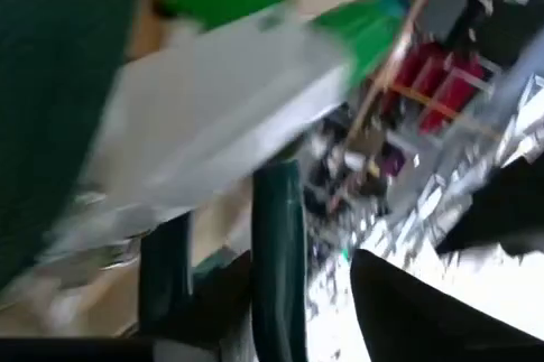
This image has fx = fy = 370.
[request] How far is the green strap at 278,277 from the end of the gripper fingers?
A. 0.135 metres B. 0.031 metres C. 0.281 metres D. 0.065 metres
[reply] B
